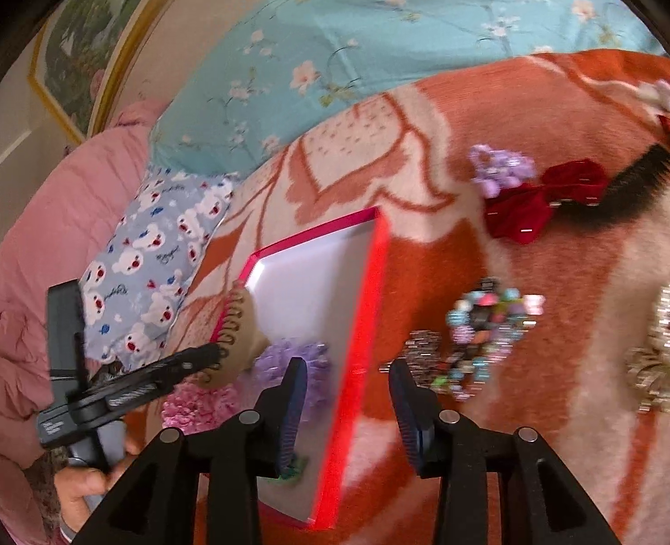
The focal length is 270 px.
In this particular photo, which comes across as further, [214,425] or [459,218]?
[459,218]

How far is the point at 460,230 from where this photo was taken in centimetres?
24.6

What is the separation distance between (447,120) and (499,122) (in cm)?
8.7

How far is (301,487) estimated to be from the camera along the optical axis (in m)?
0.147

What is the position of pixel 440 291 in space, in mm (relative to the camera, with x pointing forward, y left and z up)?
(221, -90, -16)

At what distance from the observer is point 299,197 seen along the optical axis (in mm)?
460

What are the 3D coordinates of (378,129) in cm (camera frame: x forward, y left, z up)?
(41.0, -7.0, 23.9)

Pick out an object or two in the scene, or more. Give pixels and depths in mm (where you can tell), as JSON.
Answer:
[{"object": "silver chain", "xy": [421, 353]}, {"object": "beaded bracelet", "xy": [490, 331]}, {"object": "red bow", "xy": [543, 197], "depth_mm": 164}]

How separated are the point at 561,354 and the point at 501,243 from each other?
0.115 metres

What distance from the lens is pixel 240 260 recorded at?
47.5 cm

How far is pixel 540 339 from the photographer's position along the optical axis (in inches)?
4.98

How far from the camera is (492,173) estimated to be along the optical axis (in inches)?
8.94

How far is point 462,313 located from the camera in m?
0.176

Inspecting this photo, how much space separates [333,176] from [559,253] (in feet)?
1.163

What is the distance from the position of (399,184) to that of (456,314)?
0.705 ft

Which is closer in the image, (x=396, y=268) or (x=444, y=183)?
(x=396, y=268)

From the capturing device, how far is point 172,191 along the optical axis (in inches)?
22.42

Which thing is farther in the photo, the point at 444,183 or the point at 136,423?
the point at 136,423
